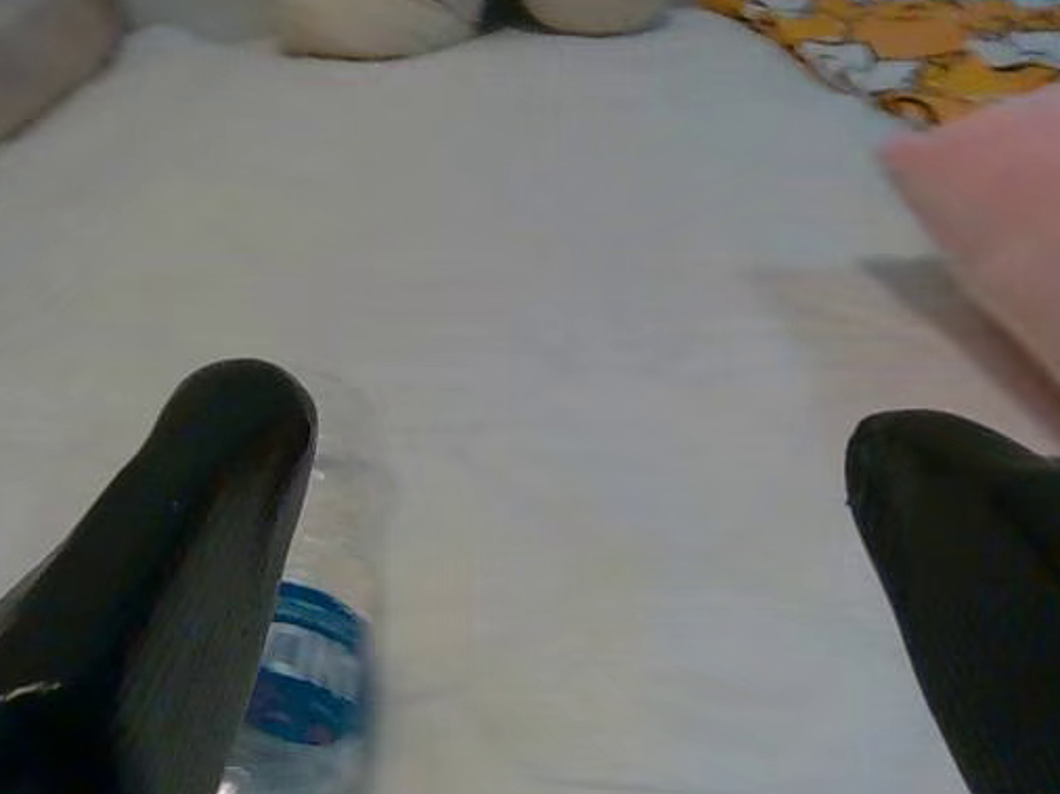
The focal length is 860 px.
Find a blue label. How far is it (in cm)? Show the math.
Pixel: (311, 688)
Edge pixels: (299, 741), (334, 599)
Span in pixels = √((334 - 299)² + (741 - 599)²) = 146 px
Actual span ≈ 4.2 cm
Depth = focal length · actual span / span in pixels = 860 · 4.2 / 146 = 24.7 cm
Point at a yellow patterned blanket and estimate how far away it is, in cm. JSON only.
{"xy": [943, 38], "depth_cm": 88.5}
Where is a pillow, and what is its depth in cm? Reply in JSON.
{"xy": [1046, 195], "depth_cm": 36.3}
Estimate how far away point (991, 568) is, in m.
0.076
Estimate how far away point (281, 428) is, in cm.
9.3
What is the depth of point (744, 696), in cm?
27.5
